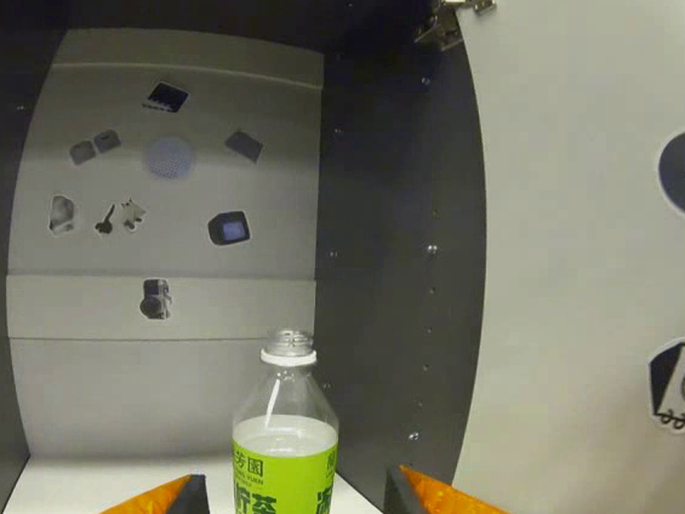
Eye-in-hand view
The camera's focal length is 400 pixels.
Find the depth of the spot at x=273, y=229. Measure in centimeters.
42.4
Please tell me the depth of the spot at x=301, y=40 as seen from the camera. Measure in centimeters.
44.2
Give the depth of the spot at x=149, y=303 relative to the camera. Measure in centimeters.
35.2
